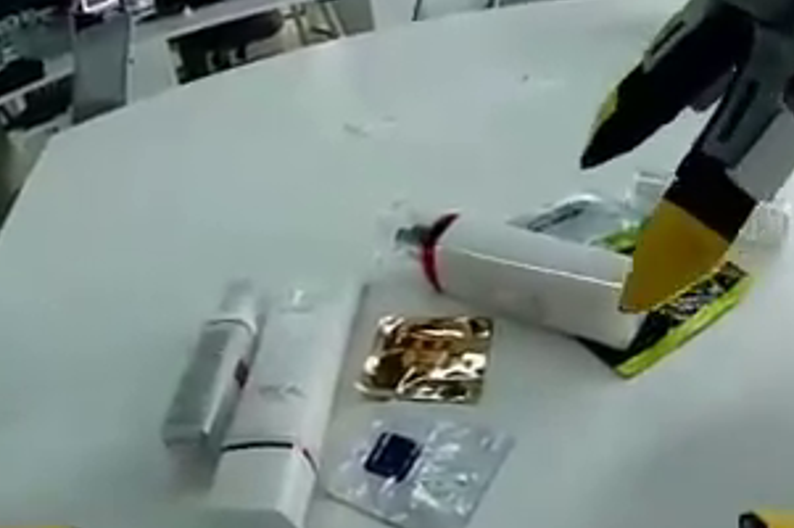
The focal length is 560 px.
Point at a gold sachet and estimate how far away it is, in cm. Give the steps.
Pixel: (428, 357)
Opposite edges: (365, 359), (489, 359)
Size in pixels = 489 - 365 = 124 px
True size ~ 6.6 cm
Depth = focal length * true size / size in pixels = 560 * 6.6 / 124 = 29.8 cm
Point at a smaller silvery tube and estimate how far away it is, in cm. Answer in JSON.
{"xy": [212, 370], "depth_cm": 26.6}
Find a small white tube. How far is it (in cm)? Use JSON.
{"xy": [539, 281], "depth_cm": 28.8}
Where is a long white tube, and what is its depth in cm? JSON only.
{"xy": [275, 426], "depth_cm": 22.9}
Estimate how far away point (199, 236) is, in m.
0.450
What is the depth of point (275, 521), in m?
0.197
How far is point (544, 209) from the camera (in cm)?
39.9
